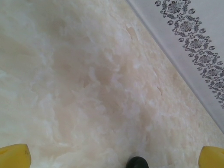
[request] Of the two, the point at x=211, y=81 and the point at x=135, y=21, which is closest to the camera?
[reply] The point at x=135, y=21.
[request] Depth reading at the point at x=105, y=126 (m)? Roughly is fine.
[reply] 0.29m.
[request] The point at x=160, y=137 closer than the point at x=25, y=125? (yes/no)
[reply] No.
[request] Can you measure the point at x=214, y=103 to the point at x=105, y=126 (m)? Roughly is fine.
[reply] 0.50m.
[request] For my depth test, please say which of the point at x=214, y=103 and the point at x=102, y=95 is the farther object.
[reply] The point at x=214, y=103.
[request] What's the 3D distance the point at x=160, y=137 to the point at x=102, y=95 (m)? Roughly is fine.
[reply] 0.18m.
